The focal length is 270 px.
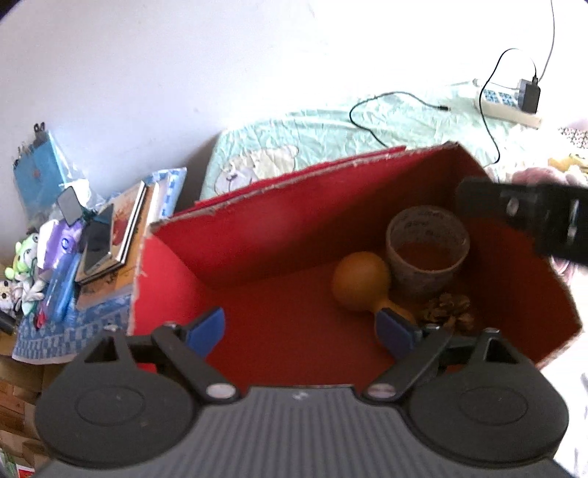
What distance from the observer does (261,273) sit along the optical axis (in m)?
0.305

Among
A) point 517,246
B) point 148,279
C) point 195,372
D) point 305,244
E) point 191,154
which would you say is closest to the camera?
point 195,372

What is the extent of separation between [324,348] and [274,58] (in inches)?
20.83

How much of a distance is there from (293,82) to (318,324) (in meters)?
0.490

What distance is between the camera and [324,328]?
264mm

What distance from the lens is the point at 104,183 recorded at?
2.000ft

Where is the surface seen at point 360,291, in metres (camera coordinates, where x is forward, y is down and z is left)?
(0.230, 0.041, -0.050)

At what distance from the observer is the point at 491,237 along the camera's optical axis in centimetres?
19.1

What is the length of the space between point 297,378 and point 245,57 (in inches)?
22.05

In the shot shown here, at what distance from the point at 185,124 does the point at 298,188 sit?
48.2cm

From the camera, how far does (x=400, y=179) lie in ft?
0.750

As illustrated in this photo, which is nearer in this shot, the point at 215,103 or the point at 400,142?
the point at 400,142

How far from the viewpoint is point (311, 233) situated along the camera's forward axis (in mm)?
266

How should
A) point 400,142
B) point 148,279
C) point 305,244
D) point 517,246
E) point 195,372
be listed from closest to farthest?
point 195,372 < point 517,246 < point 148,279 < point 305,244 < point 400,142

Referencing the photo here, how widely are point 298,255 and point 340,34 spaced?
46.7 centimetres

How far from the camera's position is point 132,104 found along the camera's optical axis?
473 millimetres

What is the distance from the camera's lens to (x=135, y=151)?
566 mm

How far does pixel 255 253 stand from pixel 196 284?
7.8 cm

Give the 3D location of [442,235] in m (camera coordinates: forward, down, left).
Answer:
(0.269, -0.009, -0.151)

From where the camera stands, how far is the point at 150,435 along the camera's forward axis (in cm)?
3.9

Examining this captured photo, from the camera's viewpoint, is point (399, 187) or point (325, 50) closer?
point (399, 187)

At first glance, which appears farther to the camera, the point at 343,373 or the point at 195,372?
the point at 343,373

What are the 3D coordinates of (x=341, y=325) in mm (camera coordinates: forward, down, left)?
(262, 81, -38)
